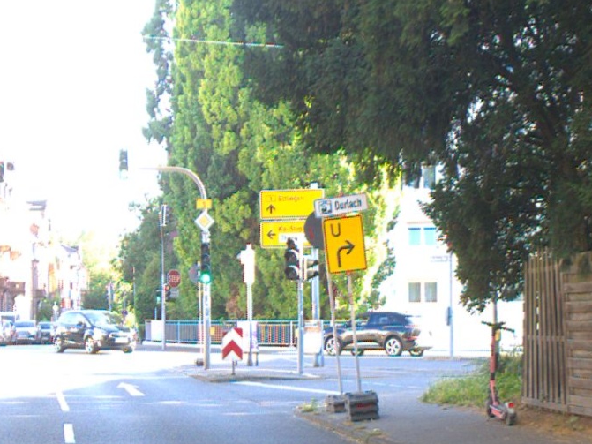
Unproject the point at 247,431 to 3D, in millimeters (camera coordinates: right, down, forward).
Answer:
(-573, 2340, 16611)

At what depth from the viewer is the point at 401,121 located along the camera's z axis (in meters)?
16.1

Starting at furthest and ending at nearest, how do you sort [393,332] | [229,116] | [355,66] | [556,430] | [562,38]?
1. [229,116]
2. [393,332]
3. [562,38]
4. [355,66]
5. [556,430]

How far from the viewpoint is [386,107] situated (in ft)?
52.1

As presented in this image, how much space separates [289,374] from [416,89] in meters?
15.1

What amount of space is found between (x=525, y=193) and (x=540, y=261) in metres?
1.83

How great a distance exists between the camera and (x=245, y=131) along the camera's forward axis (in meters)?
66.2

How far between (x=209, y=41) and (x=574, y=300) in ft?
169

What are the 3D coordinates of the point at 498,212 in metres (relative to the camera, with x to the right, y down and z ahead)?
(2.71, -0.11, 19.33)

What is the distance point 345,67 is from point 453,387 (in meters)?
6.39

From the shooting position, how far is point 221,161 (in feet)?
218

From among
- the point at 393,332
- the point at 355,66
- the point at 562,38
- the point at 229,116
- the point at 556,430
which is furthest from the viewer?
the point at 229,116

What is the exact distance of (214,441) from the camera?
15.2m

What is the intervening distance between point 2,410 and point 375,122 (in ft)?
23.0

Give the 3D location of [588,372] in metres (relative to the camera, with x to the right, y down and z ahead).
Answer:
(3.37, 1.65, 16.52)

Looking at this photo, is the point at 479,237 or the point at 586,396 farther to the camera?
the point at 479,237

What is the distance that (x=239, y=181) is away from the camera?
66.2 meters

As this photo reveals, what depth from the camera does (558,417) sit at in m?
16.2

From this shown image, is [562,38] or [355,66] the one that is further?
[562,38]

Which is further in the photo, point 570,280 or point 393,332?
point 393,332

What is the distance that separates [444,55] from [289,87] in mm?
3903

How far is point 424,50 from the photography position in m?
14.2

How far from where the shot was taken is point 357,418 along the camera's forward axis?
18.1 m
